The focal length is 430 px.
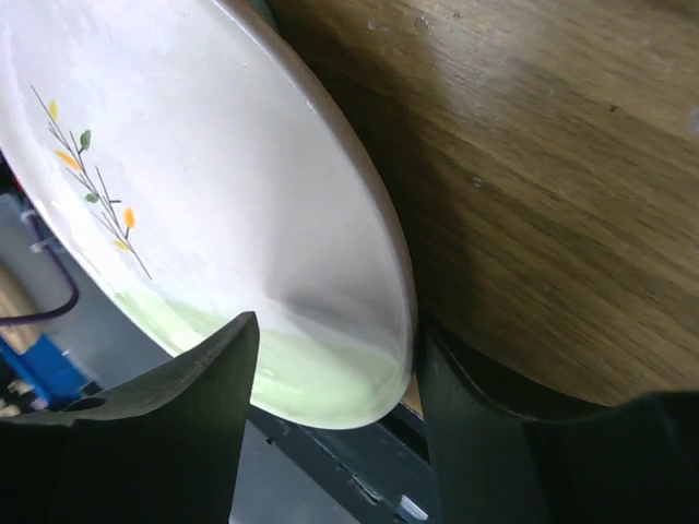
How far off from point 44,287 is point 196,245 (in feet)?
1.59

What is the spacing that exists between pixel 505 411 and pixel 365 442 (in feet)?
0.58

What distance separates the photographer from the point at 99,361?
569 millimetres

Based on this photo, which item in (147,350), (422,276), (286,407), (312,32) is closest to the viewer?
(312,32)

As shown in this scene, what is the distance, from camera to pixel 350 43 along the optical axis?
11.1 centimetres

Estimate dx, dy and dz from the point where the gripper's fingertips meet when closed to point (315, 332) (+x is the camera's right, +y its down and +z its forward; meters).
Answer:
(-0.008, 0.006, 0.013)

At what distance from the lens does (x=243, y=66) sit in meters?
0.11

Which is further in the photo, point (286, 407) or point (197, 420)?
point (286, 407)

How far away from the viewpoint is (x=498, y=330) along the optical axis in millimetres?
133

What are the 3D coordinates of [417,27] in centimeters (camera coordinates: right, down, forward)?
(1.5, -5.5, 9.9)

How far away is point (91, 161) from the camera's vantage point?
185mm

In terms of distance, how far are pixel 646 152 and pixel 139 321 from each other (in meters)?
0.23

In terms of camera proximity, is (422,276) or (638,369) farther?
(422,276)

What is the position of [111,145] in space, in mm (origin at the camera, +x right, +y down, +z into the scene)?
(-96, -47, 170)

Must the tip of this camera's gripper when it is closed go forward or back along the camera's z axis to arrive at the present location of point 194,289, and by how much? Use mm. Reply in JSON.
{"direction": "forward", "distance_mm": 45}

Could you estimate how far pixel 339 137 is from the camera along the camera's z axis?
10.9cm

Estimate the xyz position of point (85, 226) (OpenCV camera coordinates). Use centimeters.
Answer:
(-13.7, -1.9, 21.7)

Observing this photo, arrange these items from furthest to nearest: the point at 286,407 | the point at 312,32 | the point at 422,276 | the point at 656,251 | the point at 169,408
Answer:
the point at 286,407 > the point at 422,276 > the point at 312,32 > the point at 656,251 > the point at 169,408

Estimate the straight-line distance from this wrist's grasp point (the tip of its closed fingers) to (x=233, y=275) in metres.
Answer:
0.05

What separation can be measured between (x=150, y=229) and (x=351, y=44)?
4.90 inches

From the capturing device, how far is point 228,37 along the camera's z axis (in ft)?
0.35

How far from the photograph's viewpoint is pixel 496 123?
0.10 meters

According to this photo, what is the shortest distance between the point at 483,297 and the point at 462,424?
62mm

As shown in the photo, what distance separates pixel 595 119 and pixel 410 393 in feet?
0.41

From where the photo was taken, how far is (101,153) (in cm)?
17.7

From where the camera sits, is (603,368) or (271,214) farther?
(271,214)

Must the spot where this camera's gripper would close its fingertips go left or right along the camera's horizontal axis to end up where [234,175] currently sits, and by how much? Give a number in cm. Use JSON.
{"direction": "left", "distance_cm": 3.3}
